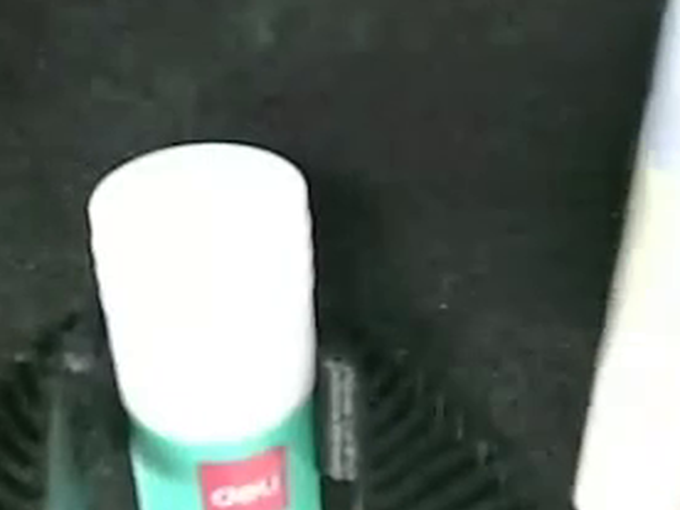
When the point at (x=481, y=107) and the point at (x=575, y=410) are compared by distance to the camera, the closer is the point at (x=481, y=107).
The estimated depth of the point at (x=16, y=161) from the camera is 4.6 inches.
In this photo, of the point at (x=30, y=30) and the point at (x=538, y=412), the one closer to the camera is the point at (x=30, y=30).
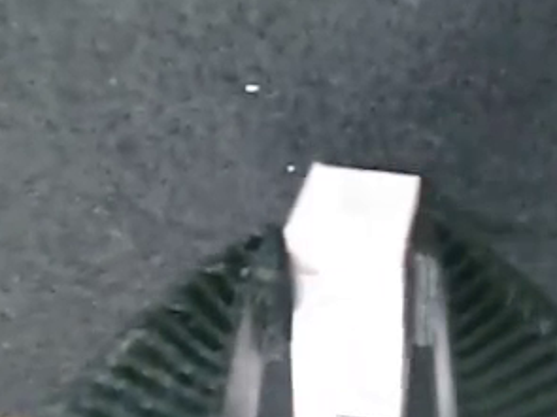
When the point at (x=467, y=302) and the white eraser located at (x=350, y=355) are compared by distance to the camera, the closer is the point at (x=467, y=302).
The estimated depth of the point at (x=410, y=114) from the camera is 4.5 inches.
In this photo, of the point at (x=67, y=253) and the point at (x=278, y=278), the one closer to the camera is the point at (x=278, y=278).
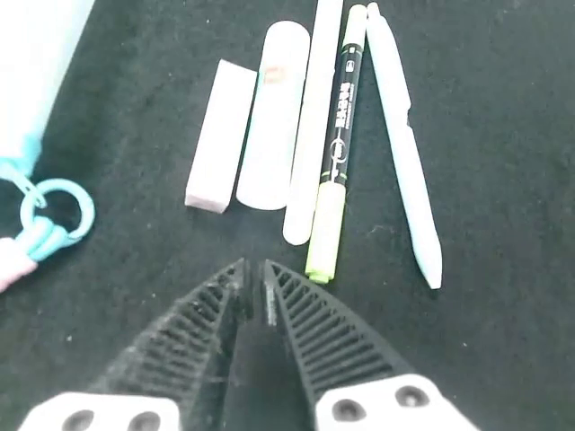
When the green-capped black marker located at (x=334, y=171) and the point at (x=530, y=169) are compared by distance to the camera, the closer is the green-capped black marker located at (x=334, y=171).
The estimated depth of the point at (x=245, y=112) from the camera is 6.8 inches.
In this photo, of the point at (x=101, y=235) and the point at (x=544, y=368), the one closer to the camera is the point at (x=101, y=235).
